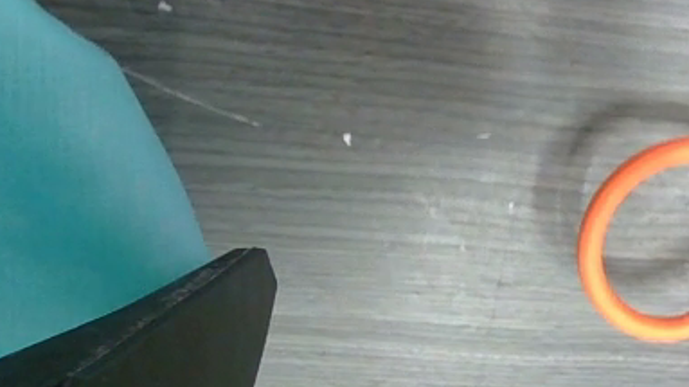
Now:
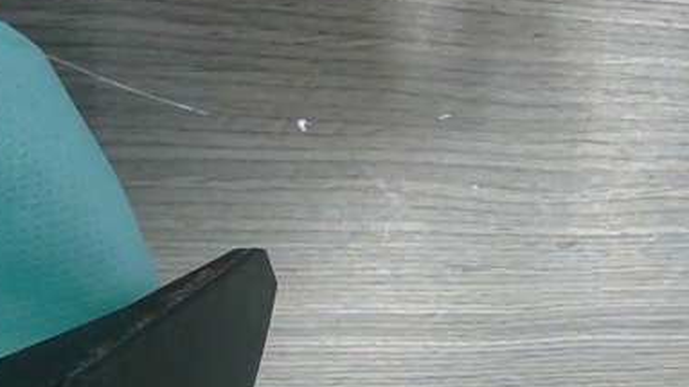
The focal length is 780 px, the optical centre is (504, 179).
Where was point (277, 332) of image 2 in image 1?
[317, 332]
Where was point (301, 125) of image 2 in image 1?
[346, 139]
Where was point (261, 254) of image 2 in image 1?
on the gripper
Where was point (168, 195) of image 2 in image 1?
[222, 199]
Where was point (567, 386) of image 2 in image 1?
out of view
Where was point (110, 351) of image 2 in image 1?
on the gripper
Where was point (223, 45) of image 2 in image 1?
[277, 63]
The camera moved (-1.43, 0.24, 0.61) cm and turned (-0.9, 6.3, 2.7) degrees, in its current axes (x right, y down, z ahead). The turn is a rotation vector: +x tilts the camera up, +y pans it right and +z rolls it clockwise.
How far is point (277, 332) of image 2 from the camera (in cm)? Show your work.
Match in image 1: (317, 332)
Lens distortion: small
Corrected for the turn = (317, 332) rotated by (0.9, -6.3, -2.7) degrees = (232, 335)
Disparity in x = 232 − 277 = -45 px
Pixels from centre = 232 − 504 = -272 px
Depth = (focal length × move right − pixels from centre × move ahead) ÷ disparity = (780 × (-1.43) − (-272) × 0.61) ÷ (-45) = (-1115.4 − (-165.92)) ÷ (-45) = -949.48 ÷ (-45) = 21.1 cm
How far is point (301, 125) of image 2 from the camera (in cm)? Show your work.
Match in image 1: (346, 139)
Lens distortion: small
Corrected for the turn = (346, 139) rotated by (0.9, -6.3, -2.7) degrees = (252, 135)
Disparity in x = 252 − 301 = -49 px
Pixels from centre = 252 − 504 = -252 px
Depth = (focal length × move right − pixels from centre × move ahead) ÷ disparity = (780 × (-1.43) − (-252) × 0.61) ÷ (-49) = (-1115.4 − (-153.72)) ÷ (-49) = -961.68 ÷ (-49) = 19.6 cm
